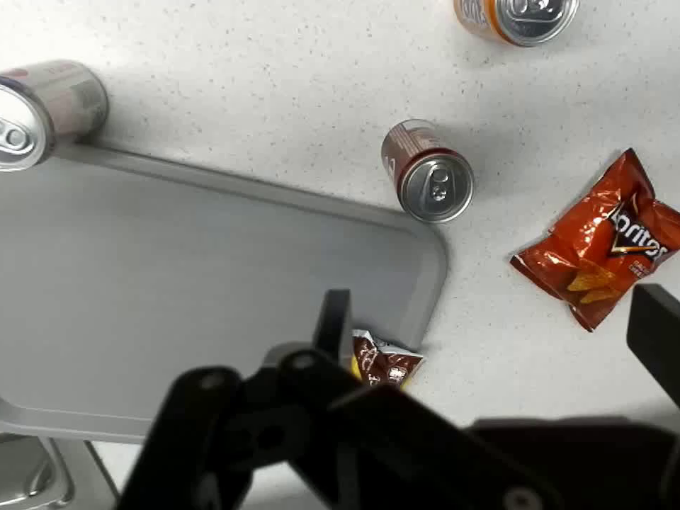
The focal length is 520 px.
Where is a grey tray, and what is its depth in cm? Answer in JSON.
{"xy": [144, 268], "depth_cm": 47.0}
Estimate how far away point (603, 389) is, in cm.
62.6
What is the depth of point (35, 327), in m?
0.481
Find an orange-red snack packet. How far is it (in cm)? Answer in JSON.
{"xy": [620, 232], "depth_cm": 48.8}
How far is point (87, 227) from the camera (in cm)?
44.6
